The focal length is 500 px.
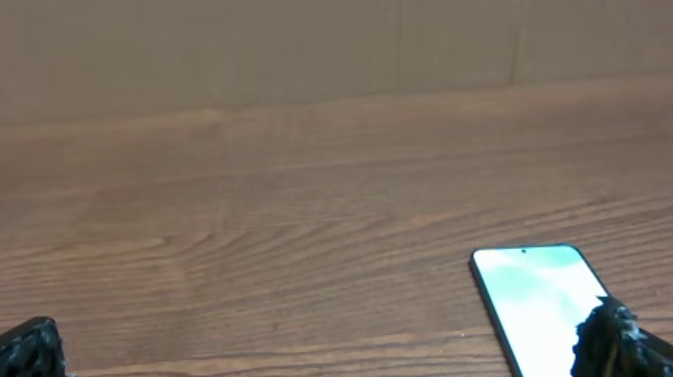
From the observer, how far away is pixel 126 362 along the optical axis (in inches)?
11.62

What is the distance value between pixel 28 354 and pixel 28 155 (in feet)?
1.720

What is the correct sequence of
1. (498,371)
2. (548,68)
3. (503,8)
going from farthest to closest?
(548,68)
(503,8)
(498,371)

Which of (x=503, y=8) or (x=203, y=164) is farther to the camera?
(x=503, y=8)

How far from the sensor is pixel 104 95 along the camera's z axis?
0.579 metres

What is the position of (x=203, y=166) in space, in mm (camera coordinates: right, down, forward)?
(-132, -22, 489)

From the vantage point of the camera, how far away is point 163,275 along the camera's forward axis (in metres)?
0.358

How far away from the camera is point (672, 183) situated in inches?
17.43

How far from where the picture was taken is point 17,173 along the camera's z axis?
487 mm

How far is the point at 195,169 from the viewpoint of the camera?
48.4 centimetres

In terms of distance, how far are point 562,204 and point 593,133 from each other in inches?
5.75

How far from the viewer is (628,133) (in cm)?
52.1

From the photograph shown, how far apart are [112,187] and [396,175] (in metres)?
0.266

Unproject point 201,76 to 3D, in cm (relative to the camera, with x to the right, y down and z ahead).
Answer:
(-16.0, -13.3, 58.4)

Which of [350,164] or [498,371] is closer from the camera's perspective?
[498,371]

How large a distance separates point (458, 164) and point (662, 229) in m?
0.167

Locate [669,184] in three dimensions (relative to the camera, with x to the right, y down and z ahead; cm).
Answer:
(28.3, -0.4, 44.3)

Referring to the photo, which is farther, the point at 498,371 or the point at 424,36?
the point at 424,36

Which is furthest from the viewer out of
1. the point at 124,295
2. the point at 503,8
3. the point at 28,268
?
the point at 503,8

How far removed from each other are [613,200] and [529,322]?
177 millimetres

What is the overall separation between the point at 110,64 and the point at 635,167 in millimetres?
553

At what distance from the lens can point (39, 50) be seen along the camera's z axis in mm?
542

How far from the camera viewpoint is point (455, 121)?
1.828 ft
